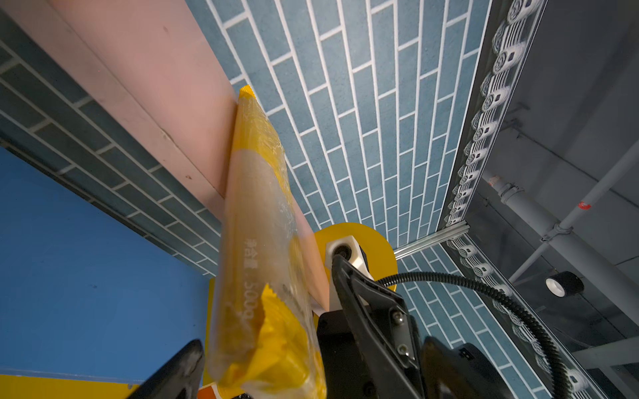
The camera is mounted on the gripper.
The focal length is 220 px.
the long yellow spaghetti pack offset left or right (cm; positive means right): -1.4
